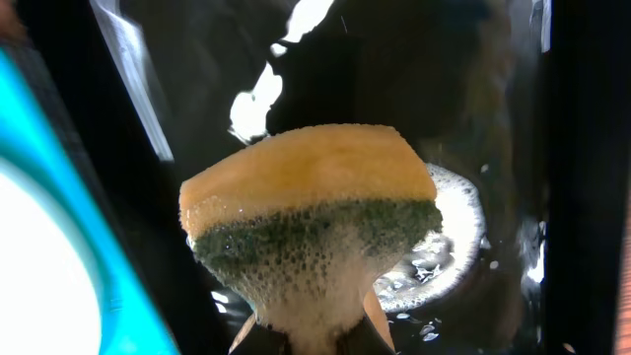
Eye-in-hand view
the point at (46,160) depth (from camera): 14.8 cm
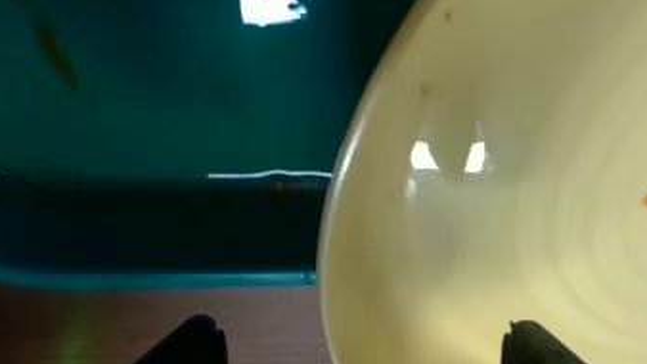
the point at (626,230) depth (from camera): 11.4 cm
